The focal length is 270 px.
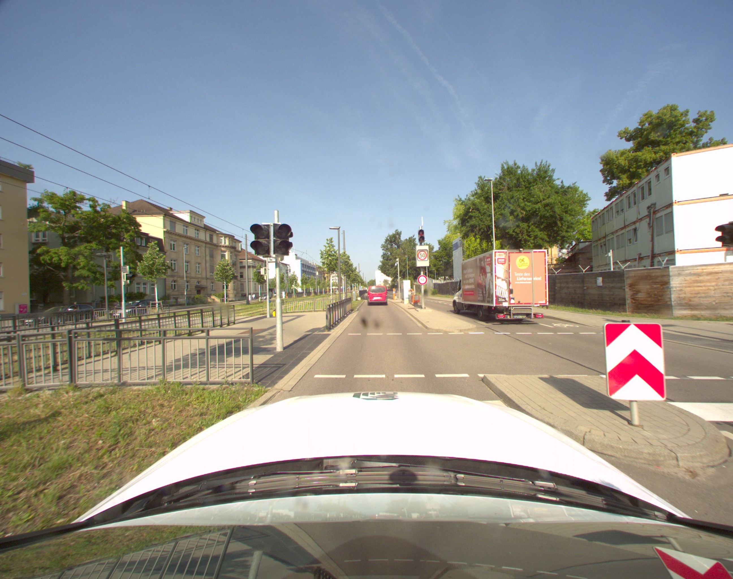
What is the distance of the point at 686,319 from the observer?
33.2 feet

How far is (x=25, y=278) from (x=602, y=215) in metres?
59.8

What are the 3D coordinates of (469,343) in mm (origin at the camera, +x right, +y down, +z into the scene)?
(2637, 1468, 7373)

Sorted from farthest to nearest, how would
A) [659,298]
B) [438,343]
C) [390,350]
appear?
[659,298], [438,343], [390,350]

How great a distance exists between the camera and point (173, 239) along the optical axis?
51.6m

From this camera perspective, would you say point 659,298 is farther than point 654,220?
No

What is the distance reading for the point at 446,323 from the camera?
10776 millimetres

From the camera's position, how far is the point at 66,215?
31.1 m

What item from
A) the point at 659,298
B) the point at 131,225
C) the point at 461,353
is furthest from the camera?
the point at 131,225

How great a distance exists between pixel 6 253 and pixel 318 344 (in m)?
39.7

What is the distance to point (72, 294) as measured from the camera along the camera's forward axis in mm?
36111

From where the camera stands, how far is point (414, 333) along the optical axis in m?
9.13

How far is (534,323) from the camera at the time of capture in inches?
447

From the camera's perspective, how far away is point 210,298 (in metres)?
56.9

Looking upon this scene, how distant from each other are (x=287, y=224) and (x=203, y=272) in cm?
6397

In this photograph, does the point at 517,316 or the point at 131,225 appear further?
the point at 131,225

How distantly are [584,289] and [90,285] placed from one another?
52995 millimetres

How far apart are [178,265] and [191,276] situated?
4016mm

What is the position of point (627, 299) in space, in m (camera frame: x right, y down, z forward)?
(11.79, 0.52, 12.65)

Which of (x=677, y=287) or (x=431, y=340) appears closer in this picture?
(x=431, y=340)

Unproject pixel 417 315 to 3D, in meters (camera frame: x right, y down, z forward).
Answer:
(2.38, 1.39, 14.14)

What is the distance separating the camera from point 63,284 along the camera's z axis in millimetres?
32428

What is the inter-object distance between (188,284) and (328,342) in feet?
196
